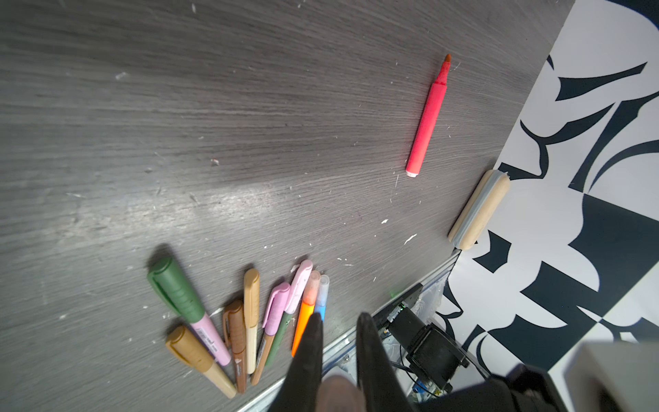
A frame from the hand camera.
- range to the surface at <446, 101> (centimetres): 27.9
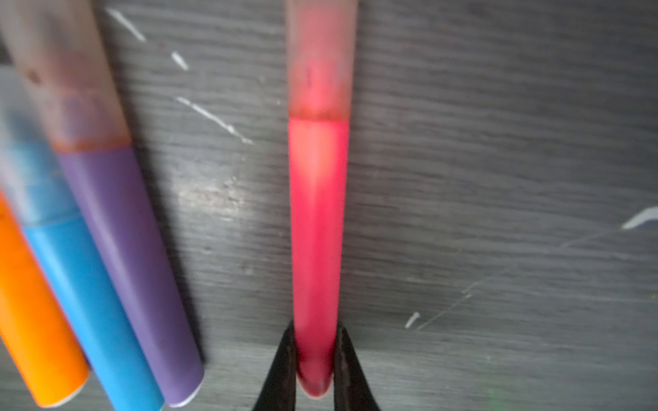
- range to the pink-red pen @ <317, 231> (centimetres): 6.2
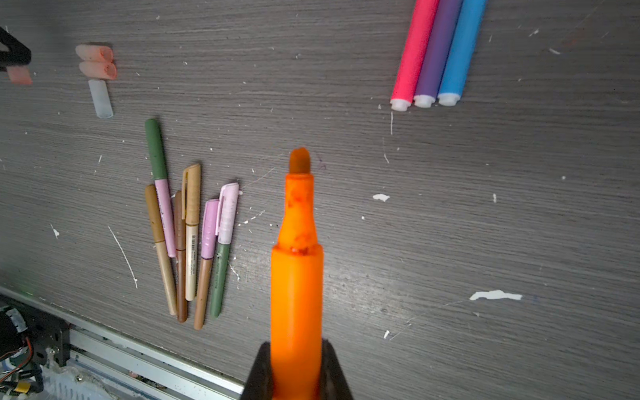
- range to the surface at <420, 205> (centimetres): 22.5
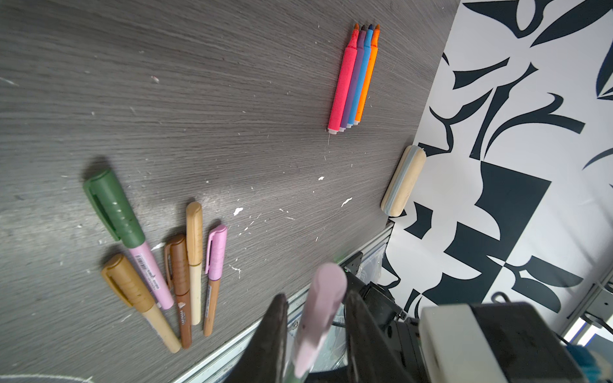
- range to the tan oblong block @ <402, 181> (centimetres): 52.7
